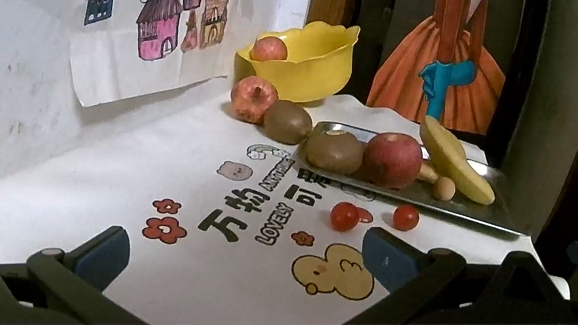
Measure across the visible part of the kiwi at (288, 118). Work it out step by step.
Actual size: about 5.3 cm
Edges: (279, 142), (295, 104)
Apparent size = sqrt((295 - 279)^2 + (142 - 104)^2) = 41 px
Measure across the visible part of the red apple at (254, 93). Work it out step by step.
Actual size: about 6.3 cm
Edges: (238, 117), (265, 79)
Apparent size = sqrt((265 - 238)^2 + (117 - 79)^2) = 47 px
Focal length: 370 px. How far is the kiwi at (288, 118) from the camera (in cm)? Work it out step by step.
Depth = focal length * actual size / apparent size = 370 * 5.3 / 41 = 47.8 cm
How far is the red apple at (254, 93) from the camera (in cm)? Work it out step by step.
Depth = focal length * actual size / apparent size = 370 * 6.3 / 47 = 49.6 cm
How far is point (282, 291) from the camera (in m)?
0.214
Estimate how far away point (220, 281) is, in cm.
21.2
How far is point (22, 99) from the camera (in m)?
0.251
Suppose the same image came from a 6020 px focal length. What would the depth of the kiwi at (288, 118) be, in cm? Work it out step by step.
Depth = focal length * actual size / apparent size = 6020 * 5.3 / 41 = 778.2 cm
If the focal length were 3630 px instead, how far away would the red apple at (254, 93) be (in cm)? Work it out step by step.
Depth = focal length * actual size / apparent size = 3630 * 6.3 / 47 = 486.6 cm
